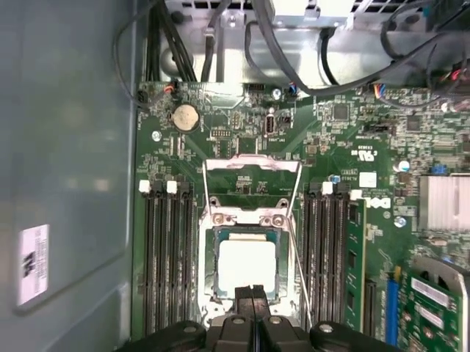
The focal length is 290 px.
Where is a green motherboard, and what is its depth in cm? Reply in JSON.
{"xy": [328, 169], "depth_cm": 23.0}
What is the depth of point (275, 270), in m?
0.23
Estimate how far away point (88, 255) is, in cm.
16.6
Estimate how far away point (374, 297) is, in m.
0.22
